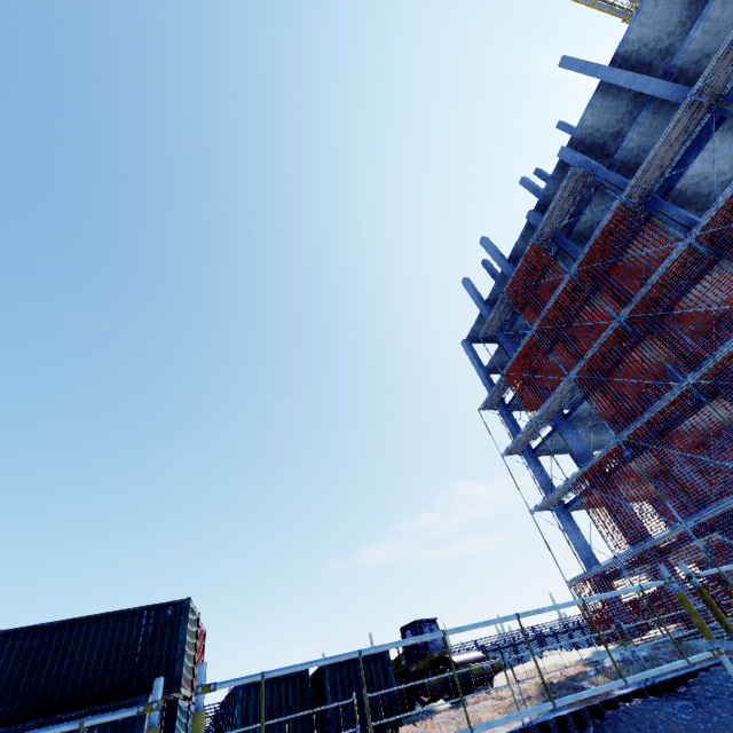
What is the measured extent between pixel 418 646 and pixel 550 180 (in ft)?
92.0

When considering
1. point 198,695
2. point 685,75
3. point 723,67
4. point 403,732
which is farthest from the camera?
point 685,75

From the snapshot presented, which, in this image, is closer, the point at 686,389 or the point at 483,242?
the point at 686,389

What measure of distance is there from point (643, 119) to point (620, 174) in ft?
8.58

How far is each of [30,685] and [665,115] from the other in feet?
113

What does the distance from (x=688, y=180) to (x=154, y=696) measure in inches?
955

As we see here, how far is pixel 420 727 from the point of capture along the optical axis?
1105 cm

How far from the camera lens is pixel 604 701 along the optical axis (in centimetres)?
947

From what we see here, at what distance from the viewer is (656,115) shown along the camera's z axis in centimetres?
1845

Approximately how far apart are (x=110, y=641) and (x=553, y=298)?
24.8 metres

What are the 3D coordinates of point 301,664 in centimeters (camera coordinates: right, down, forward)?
(-41, 189, 232)

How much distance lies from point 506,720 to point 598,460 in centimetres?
1932

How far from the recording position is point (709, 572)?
339 centimetres

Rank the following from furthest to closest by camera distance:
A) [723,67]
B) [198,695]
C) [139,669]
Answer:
[723,67]
[139,669]
[198,695]

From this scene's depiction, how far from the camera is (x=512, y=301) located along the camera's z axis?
24.4 m

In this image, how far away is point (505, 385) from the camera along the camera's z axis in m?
26.5

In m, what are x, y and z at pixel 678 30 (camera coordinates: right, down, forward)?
(16.59, -17.87, 19.48)

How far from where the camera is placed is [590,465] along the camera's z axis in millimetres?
18656

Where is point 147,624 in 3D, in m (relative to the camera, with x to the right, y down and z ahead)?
(-7.47, 8.79, 12.48)

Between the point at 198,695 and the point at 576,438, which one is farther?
the point at 576,438

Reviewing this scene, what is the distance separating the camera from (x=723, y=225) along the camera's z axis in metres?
13.4

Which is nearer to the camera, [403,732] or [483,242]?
[403,732]

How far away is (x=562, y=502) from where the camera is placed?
72.8 ft
